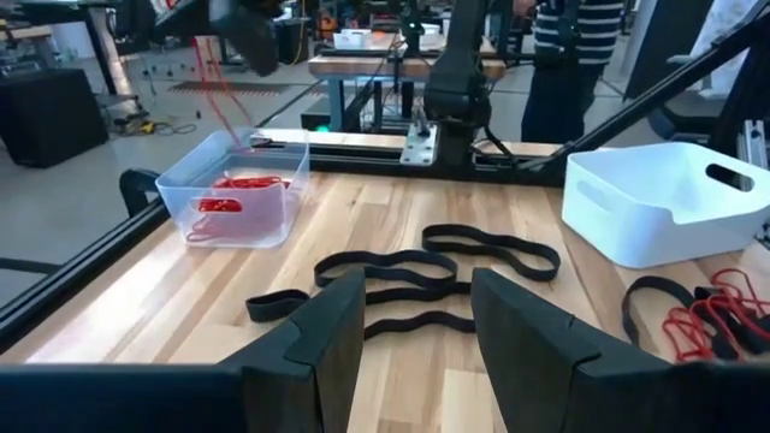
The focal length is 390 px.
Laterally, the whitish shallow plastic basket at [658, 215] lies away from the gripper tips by 10 inches right.
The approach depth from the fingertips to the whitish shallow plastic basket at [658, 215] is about 10 inches.
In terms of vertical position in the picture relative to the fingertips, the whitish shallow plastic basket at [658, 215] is further up.
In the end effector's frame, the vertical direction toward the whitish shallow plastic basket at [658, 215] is down.
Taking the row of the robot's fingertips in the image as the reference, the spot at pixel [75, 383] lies below it.
